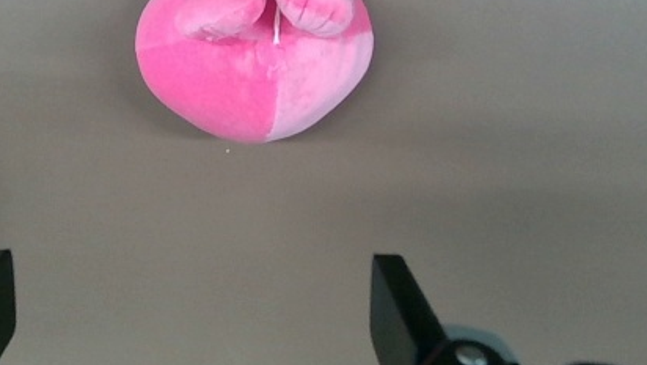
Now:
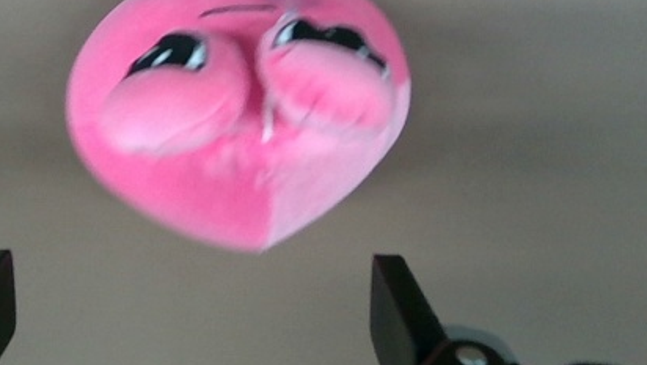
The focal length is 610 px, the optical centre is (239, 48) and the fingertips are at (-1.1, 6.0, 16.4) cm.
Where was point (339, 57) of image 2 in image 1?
out of view
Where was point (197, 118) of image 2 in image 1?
[239, 5]
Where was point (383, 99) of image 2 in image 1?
[347, 5]
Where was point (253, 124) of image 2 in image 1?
[268, 32]
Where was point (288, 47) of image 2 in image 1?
out of view
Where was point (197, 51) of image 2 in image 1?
out of view
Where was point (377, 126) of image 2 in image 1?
[343, 22]
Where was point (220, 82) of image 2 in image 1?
out of view
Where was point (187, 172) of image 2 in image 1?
[223, 68]
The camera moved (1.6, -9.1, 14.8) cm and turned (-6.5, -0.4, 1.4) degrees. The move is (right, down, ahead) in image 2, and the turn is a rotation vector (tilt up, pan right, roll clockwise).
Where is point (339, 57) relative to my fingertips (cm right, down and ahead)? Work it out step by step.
Same point in image 1: out of view, so can't triangulate
Estimated depth ≈ 23.0 cm
Right of the camera = (x - centre x) × depth / focal length = (339 - 239) × 23.0 / 610 = 3.8 cm
Down from the camera = (y - centre y) × depth / focal length = (57 - 48) × 23.0 / 610 = 0.3 cm
Offset = (right, down, depth) - fingertips = (3.8, 0.3, 23.0) - (-1.1, 6.0, 16.4) = (4.9, -5.7, 6.6) cm
Between the fingers? no
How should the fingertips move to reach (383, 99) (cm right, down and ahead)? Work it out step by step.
Same point in image 1: (347, 5)
Lens distortion: small
Without the rotation = (347, 5) rotated by (6.5, 0.4, -1.4) degrees = (351, -68)
Parallax in y = -68 - 99 = -167 px
Pixels from centre = -68 - 48 = -116 px
Depth = (focal length × move down - pixels from centre × move ahead) / parallax = (610 × (-9.1) - (-116) × 14.8) / (-167) = (-5551 - (-1716.8)) / (-167) = -3834.2 / (-167) = 23.0 cm
Right of the camera = (x - centre x) × depth / focal length = (383 - 239) × 23.0 / 610 = 5.4 cm
Down from the camera = (y - centre y) × depth / focal length = (99 - 48) × 23.0 / 610 = 1.9 cm
Offset = (right, down, depth) - fingertips = (5.4, 1.9, 23.0) - (-1.1, 6.0, 16.4) = (6.5, -4.1, 6.6) cm
Between the fingers? no
